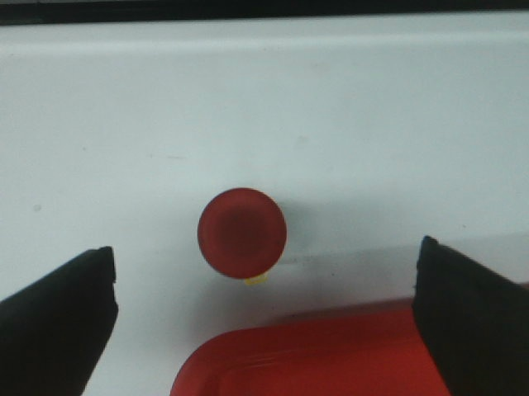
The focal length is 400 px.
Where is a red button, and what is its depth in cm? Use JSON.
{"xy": [241, 224], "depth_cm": 17.6}
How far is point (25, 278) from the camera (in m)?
0.237
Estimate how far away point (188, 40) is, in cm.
27.3
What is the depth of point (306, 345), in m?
0.214
